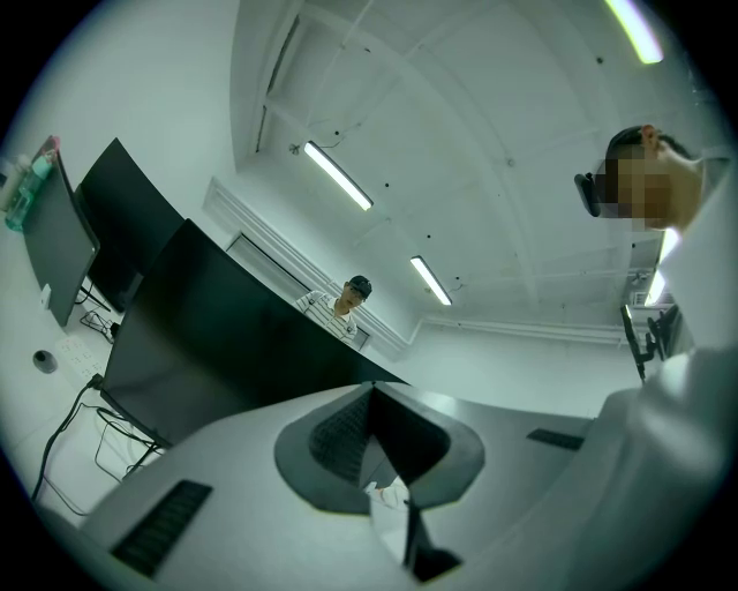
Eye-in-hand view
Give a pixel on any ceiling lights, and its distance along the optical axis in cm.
(337,176), 200 cm
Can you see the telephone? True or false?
False
